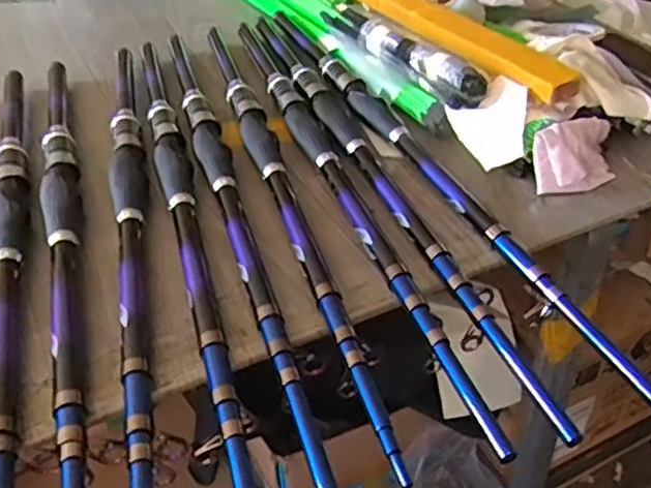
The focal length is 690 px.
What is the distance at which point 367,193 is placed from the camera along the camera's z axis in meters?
0.61

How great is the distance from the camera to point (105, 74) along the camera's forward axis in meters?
0.84

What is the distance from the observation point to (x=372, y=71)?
2.512 feet

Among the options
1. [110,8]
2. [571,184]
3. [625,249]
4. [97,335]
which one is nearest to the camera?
[97,335]

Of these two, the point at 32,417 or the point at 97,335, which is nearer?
the point at 32,417

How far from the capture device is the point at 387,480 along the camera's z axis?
3.327ft

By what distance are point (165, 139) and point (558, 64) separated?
0.38 metres

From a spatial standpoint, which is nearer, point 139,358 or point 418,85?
point 139,358

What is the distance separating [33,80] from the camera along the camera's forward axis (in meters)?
0.82

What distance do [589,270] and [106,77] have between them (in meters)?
0.59

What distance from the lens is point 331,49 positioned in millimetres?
825

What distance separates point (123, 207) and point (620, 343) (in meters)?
0.79

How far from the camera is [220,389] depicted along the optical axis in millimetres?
431

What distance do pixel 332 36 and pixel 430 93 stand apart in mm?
198

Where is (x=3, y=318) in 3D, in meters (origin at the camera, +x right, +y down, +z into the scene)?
(-0.225, 0.053, 0.496)

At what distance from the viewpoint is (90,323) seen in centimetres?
51.9

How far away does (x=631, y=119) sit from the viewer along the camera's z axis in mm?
653

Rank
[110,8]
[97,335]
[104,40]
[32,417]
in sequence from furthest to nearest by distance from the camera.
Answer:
1. [110,8]
2. [104,40]
3. [97,335]
4. [32,417]

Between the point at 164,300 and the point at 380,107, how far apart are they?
1.028 feet

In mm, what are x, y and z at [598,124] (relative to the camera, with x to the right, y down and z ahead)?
(254, -111, 626)

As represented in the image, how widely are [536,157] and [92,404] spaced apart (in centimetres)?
40.8

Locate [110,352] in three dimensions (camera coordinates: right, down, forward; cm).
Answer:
(-14.8, 7.5, 48.2)

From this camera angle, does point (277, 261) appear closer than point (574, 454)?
Yes
